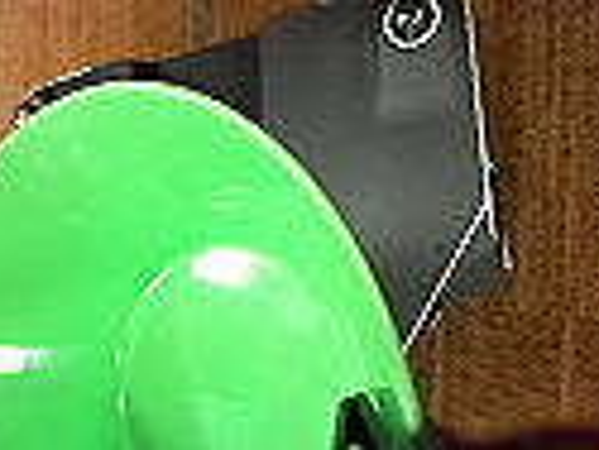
Q1. What's the range from the camera to the green bowl at column 146, row 323 in centimeters? Leave out the unit.
A1. 18.6

Q2. Give an estimate of the distance between the point at column 280, row 236 and the green bowl at column 146, row 323. [centimeters] Leave out the unit.
A2. 7.5

Q3. Am I right that the point at column 357, row 40 is closer to the camera than the point at column 222, row 294, or not?
A3. Nope

Q4. Figure out whether the point at column 103, row 380 or the point at column 313, row 35 is nearer the camera.
A4. point at column 103, row 380

